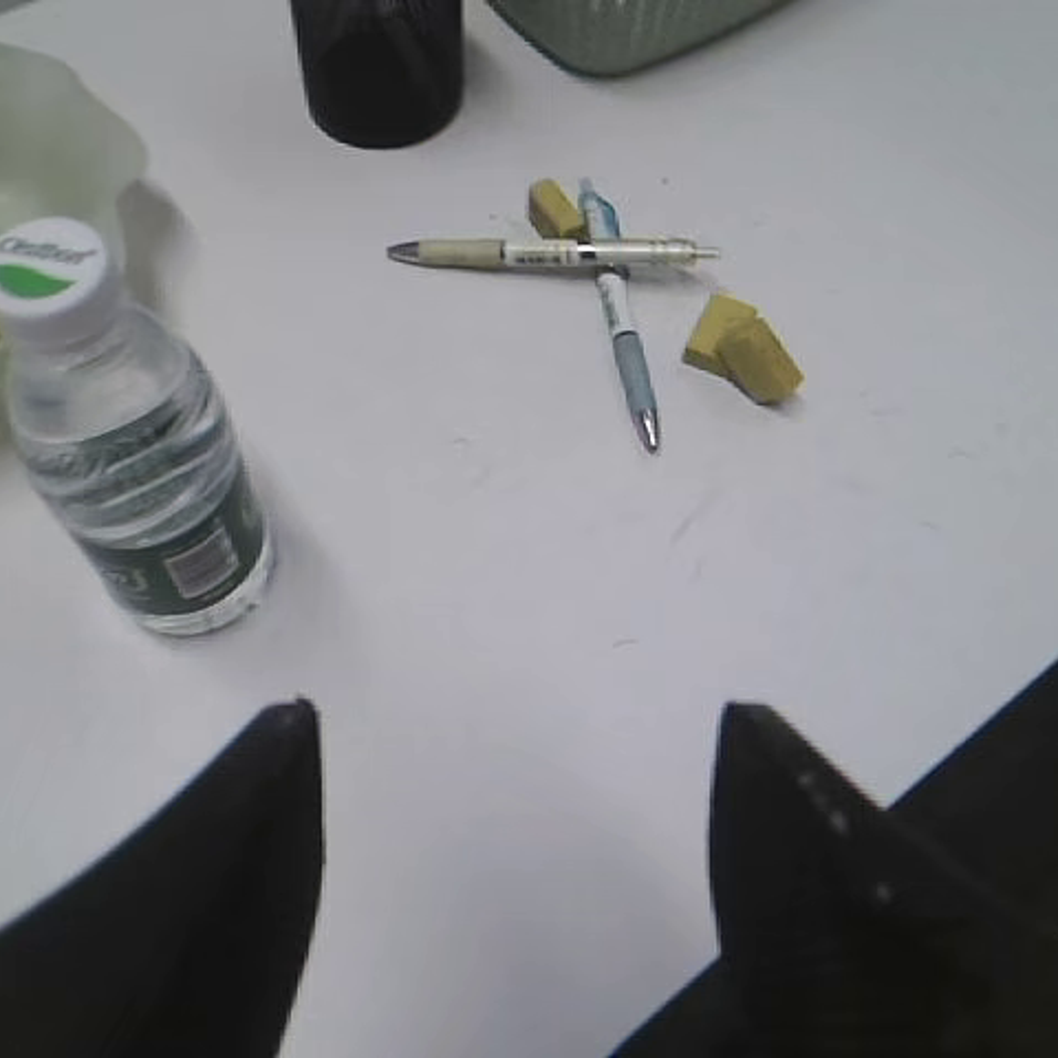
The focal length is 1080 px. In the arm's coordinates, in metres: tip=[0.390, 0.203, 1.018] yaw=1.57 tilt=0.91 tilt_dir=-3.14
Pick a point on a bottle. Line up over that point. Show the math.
Bottle: pixel (124, 435)
Where the gripper would land: (500, 1021)
Gap right in the image ~ -0.103 m
Gap up in the image ~ 0.129 m
Image right, in the arm's axes = (cos(yaw), sin(yaw)) = (cos(1.57), sin(1.57)) = (0.001, 1.000)
Image up, in the arm's axes = (-sin(yaw), cos(yaw)) = (-1.000, 0.001)
Move = gap right * image right + gap up * image up = -0.103 * (0.001, 1.000) + 0.129 * (-1.000, 0.001) = (-0.129, -0.103) m
Goal = tip + move = (0.390, 0.203) + (-0.129, -0.103) = (0.261, 0.100) m
Length of the move = sqrt((-0.129)**2 + (-0.103)**2) = 0.165 m
Lined up already (within 0.02 m)? 0.165 >= 0.02, so no
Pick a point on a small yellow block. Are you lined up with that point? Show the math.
Small yellow block: pixel (732, 342)
Where the gripper would land: (500, 1021)
Gap right in the image ~ 0.090 m
Gap up in the image ~ 0.240 m
Image right, in the arm's axes = (cos(yaw), sin(yaw)) = (cos(1.57), sin(1.57)) = (0.001, 1.000)
Image up, in the arm's axes = (-sin(yaw), cos(yaw)) = (-1.000, 0.001)
Move = gap right * image right + gap up * image up = 0.090 * (0.001, 1.000) + 0.240 * (-1.000, 0.001) = (-0.240, 0.090) m
Goal = tip + move = (0.390, 0.203) + (-0.240, 0.090) = (0.150, 0.293) m
Length of the move = sqrt((-0.240)**2 + 0.090**2) = 0.256 m
Lined up (within 0.02 m)? 0.256 >= 0.02, so no
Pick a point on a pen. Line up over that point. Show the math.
Pen: pixel (497, 254)
Where the gripper would land: (500, 1021)
Gap right in the image ~ -0.004 m
Gap up in the image ~ 0.296 m
Image right, in the arm's axes = (cos(yaw), sin(yaw)) = (cos(1.57), sin(1.57)) = (0.001, 1.000)
Image up, in the arm's axes = (-sin(yaw), cos(yaw)) = (-1.000, 0.001)
Move = gap right * image right + gap up * image up = -0.004 * (0.001, 1.000) + 0.296 * (-1.000, 0.001) = (-0.296, -0.004) m
Goal = tip + move = (0.390, 0.203) + (-0.296, -0.004) = (0.094, 0.199) m
Length of the move = sqrt((-0.296)**2 + (-0.004)**2) = 0.296 m
Lined up already (within 0.02 m)? 0.296 >= 0.02, so no
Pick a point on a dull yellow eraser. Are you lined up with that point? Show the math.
Dull yellow eraser: pixel (556, 214)
Where the gripper would land: (500, 1021)
Gap right in the image ~ 0.022 m
Gap up in the image ~ 0.312 m
Image right, in the arm's axes = (cos(yaw), sin(yaw)) = (cos(1.57), sin(1.57)) = (0.001, 1.000)
Image up, in the arm's axes = (-sin(yaw), cos(yaw)) = (-1.000, 0.001)
Move = gap right * image right + gap up * image up = 0.022 * (0.001, 1.000) + 0.312 * (-1.000, 0.001) = (-0.312, 0.022) m
Goal = tip + move = (0.390, 0.203) + (-0.312, 0.022) = (0.078, 0.225) m
Length of the move = sqrt((-0.312)**2 + 0.022**2) = 0.313 m
Lined up (within 0.02 m)? 0.313 >= 0.02, so no
